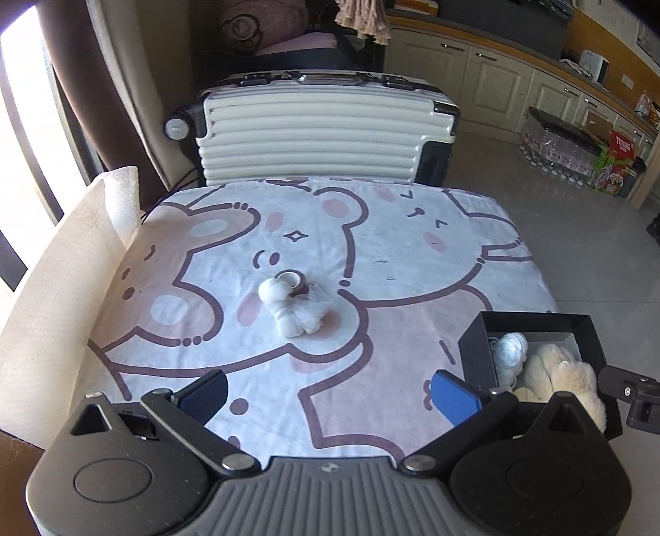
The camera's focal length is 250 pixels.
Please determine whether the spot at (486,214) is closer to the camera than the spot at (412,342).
No
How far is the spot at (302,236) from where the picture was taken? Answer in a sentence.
The image puts the spot at (302,236) at a depth of 43.7 cm.
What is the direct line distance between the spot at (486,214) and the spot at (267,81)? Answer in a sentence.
Measured in 3D, the distance from the spot at (486,214) to the spot at (267,81) is 48.4 cm.
